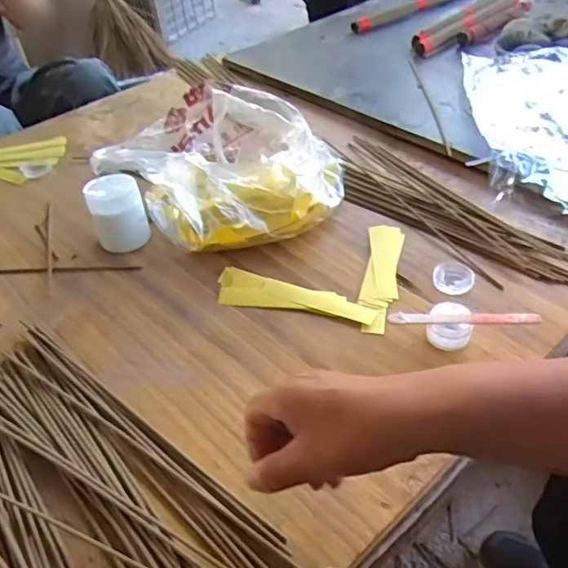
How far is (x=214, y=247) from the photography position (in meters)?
0.548

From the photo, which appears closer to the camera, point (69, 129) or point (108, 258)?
point (108, 258)

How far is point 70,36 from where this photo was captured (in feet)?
6.570

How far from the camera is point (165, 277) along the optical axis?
0.549 metres

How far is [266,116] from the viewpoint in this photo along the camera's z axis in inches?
24.27

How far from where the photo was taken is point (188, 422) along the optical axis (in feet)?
1.383

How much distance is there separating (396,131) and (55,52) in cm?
172.4

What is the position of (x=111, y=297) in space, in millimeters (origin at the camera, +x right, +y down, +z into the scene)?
(-170, 13, 533)

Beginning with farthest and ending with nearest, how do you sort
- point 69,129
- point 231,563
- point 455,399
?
point 69,129 > point 231,563 > point 455,399

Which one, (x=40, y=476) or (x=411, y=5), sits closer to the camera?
(x=40, y=476)

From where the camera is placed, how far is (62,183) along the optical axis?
0.706m

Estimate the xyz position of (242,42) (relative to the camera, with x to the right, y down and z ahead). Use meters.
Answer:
(-0.173, -1.012, 2.266)

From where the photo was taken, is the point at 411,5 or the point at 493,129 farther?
the point at 411,5

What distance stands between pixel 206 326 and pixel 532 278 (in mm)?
310

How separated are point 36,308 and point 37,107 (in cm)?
59.9

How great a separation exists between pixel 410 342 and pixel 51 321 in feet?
1.099

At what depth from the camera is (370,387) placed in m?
0.298

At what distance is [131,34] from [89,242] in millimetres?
1707

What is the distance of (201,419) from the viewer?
0.424m

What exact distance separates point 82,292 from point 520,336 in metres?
0.413

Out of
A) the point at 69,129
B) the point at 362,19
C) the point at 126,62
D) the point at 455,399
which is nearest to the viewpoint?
the point at 455,399

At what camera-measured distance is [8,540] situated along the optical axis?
0.357 meters

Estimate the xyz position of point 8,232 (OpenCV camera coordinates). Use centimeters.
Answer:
(-31.9, -5.9, 62.6)
